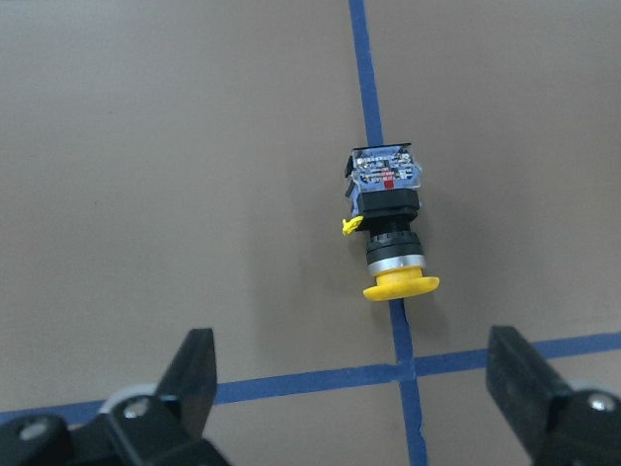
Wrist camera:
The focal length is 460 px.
I need to know if the surface at column 222, row 352 is closer than 54cm to the camera. (yes/no)
Answer: Yes.
I need to know which of the surface at column 271, row 85 and the surface at column 59, row 440 is farther from the camera.
Answer: The surface at column 271, row 85.
depth from camera for the surface at column 445, row 300
Answer: 25.5cm.
How far into the scene is the surface at column 445, row 323, counting from the camera?
Answer: 25.3cm.
